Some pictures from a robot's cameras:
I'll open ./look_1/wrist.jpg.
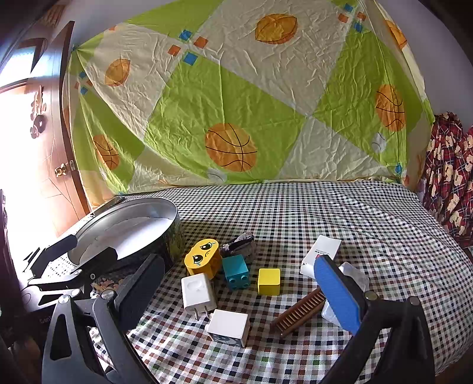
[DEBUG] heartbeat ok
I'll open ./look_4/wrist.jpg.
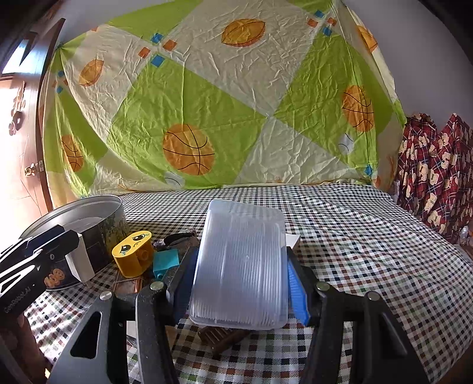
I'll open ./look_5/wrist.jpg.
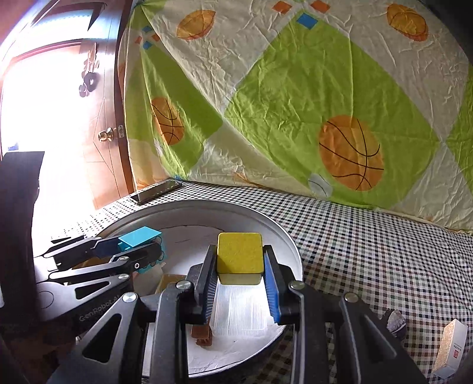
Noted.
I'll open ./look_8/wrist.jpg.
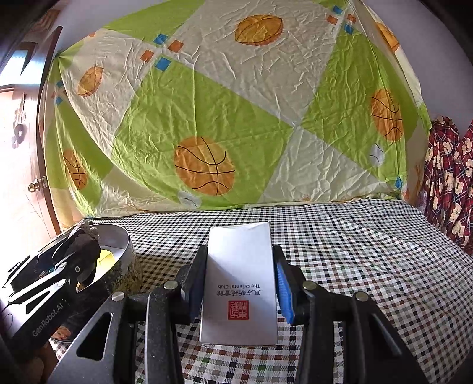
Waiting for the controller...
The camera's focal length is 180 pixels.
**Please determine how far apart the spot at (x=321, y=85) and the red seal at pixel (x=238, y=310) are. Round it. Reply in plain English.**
The distance from the spot at (x=321, y=85) to the red seal at pixel (x=238, y=310) is 0.49 m.

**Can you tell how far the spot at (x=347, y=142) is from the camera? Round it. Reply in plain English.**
The estimated depth of the spot at (x=347, y=142) from the camera is 0.39 m.

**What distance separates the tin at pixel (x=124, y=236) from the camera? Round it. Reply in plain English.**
Judging by eye, the tin at pixel (x=124, y=236) is 0.28 m from the camera.

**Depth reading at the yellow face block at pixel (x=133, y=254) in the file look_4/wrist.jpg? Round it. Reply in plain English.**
The camera sees the yellow face block at pixel (x=133, y=254) in the file look_4/wrist.jpg at a depth of 0.17 m.

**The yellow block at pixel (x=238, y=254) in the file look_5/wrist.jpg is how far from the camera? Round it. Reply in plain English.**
The yellow block at pixel (x=238, y=254) in the file look_5/wrist.jpg sits 0.11 m from the camera.

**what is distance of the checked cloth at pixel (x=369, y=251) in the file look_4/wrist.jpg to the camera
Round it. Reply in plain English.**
Seen from the camera, the checked cloth at pixel (x=369, y=251) in the file look_4/wrist.jpg lies at a depth of 0.21 m.

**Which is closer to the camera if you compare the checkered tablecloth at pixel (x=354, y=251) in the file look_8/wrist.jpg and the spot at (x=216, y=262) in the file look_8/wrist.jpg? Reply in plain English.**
Of the checkered tablecloth at pixel (x=354, y=251) in the file look_8/wrist.jpg and the spot at (x=216, y=262) in the file look_8/wrist.jpg, nearest the camera position is the spot at (x=216, y=262) in the file look_8/wrist.jpg.

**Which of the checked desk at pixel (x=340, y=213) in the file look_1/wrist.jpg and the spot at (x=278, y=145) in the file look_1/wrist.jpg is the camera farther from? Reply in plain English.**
Checking the checked desk at pixel (x=340, y=213) in the file look_1/wrist.jpg against the spot at (x=278, y=145) in the file look_1/wrist.jpg, the farther from the camera turns out to be the spot at (x=278, y=145) in the file look_1/wrist.jpg.

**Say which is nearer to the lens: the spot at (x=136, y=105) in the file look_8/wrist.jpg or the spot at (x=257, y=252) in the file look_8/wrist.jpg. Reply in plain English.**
Looking at the spot at (x=136, y=105) in the file look_8/wrist.jpg and the spot at (x=257, y=252) in the file look_8/wrist.jpg, the camera sits closer to the spot at (x=257, y=252) in the file look_8/wrist.jpg.

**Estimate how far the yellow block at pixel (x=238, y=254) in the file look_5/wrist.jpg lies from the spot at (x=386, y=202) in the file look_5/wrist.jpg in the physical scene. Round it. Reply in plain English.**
As the crow flies, the spot at (x=386, y=202) in the file look_5/wrist.jpg to the yellow block at pixel (x=238, y=254) in the file look_5/wrist.jpg is 0.40 m.

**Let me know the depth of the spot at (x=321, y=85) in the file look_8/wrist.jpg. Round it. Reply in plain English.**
The camera sees the spot at (x=321, y=85) in the file look_8/wrist.jpg at a depth of 0.35 m.

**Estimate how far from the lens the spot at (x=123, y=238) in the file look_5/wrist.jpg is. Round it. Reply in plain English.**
The spot at (x=123, y=238) in the file look_5/wrist.jpg has a depth from the camera of 0.15 m.

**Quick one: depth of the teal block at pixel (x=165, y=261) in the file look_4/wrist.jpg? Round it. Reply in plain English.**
The distance between the lens and the teal block at pixel (x=165, y=261) in the file look_4/wrist.jpg is 0.19 m.

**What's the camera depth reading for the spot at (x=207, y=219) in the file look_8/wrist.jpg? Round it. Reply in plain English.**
The spot at (x=207, y=219) in the file look_8/wrist.jpg has a depth from the camera of 0.44 m.

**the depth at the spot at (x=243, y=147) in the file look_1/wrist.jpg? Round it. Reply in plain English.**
The z-distance from the camera to the spot at (x=243, y=147) in the file look_1/wrist.jpg is 0.51 m.

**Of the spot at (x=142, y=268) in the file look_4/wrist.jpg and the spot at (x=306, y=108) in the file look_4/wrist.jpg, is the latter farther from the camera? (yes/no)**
yes

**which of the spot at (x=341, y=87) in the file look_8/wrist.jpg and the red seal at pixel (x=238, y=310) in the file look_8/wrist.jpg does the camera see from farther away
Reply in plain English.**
Between the spot at (x=341, y=87) in the file look_8/wrist.jpg and the red seal at pixel (x=238, y=310) in the file look_8/wrist.jpg, the object deeper in the scene is the spot at (x=341, y=87) in the file look_8/wrist.jpg.

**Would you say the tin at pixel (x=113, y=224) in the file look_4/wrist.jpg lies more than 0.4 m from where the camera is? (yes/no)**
no

